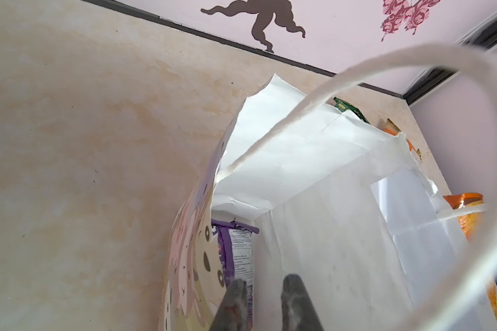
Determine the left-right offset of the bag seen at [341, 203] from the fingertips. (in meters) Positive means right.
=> +0.074
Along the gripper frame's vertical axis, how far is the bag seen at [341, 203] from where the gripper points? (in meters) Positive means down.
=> +0.078
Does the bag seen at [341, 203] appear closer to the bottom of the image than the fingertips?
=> no
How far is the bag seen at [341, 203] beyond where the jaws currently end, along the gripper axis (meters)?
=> 0.143
